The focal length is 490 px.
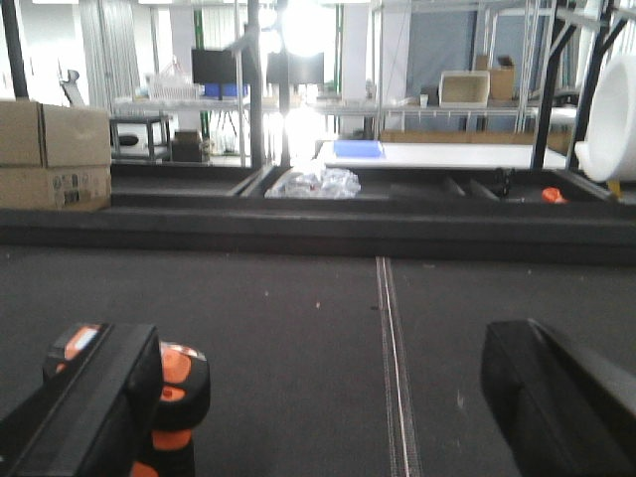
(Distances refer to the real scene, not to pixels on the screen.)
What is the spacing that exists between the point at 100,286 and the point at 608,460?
34.04 inches

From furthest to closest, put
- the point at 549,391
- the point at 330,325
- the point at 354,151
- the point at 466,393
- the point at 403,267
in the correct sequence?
1. the point at 354,151
2. the point at 403,267
3. the point at 330,325
4. the point at 466,393
5. the point at 549,391

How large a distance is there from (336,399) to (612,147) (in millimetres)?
1234

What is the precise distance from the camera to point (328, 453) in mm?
481

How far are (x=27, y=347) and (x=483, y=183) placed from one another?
1633mm

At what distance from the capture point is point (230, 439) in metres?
0.50

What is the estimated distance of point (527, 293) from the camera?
0.81 metres

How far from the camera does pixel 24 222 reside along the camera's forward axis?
1.00 meters

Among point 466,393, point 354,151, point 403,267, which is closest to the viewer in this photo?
point 466,393

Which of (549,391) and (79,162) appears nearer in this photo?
(549,391)

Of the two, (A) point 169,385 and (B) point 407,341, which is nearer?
(A) point 169,385

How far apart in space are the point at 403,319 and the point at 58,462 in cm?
68.9

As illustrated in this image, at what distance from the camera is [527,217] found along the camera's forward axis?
1171 mm

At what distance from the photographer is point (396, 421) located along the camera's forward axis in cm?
52.5

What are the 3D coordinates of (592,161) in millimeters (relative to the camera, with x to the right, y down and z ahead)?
(823, -182, 1487)

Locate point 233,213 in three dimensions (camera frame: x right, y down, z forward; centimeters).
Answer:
(-18.9, -2.1, 111.2)

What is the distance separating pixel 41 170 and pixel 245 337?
0.62 m

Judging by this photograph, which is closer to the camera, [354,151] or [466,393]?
[466,393]

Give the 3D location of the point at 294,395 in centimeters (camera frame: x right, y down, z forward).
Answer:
(-2.5, 19.7, 56.3)

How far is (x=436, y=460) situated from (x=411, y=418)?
2.34 inches

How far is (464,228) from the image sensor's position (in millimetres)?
926

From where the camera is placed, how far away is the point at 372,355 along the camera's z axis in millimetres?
640

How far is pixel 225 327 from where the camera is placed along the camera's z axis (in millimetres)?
706
